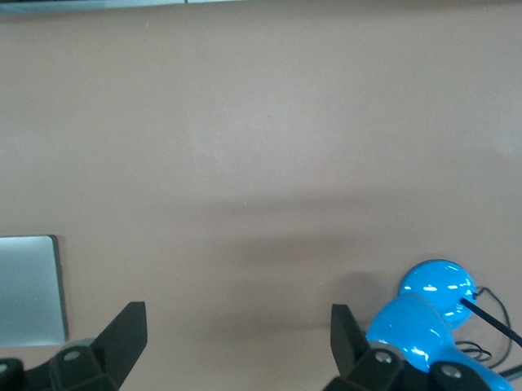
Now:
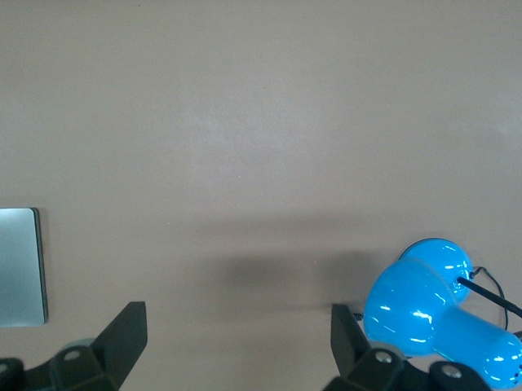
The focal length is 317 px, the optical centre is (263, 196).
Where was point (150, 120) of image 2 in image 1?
[159, 149]
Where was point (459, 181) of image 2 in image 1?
[462, 203]
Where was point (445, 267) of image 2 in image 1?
[448, 287]
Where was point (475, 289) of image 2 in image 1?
[477, 312]
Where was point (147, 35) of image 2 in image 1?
[154, 68]
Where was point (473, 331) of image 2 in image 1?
hidden
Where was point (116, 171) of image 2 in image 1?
[127, 199]
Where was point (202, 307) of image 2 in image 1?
[212, 326]
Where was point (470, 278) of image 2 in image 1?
[473, 299]
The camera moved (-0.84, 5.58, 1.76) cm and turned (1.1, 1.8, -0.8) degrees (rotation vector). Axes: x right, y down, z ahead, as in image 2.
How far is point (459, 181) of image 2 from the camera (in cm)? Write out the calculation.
In image 1: (462, 203)
Lens distortion: small
Corrected for the turn = (462, 203) rotated by (-1.1, -1.8, 0.8) degrees = (448, 212)
Parallax in y = 212 - 181 = 31 px
Pixels from centre = 212 - 196 = 16 px
Depth = (focal length * move down - pixels from centre * move ahead) / parallax = (317 * 5.58 - 16 * 1.76) / 31 = (1768.86 - 28.16) / 31 = 1740.7 / 31 = 56.2 cm
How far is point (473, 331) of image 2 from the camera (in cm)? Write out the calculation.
In image 1: hidden, so can't triangulate
Depth by eye ~ 29.2 cm
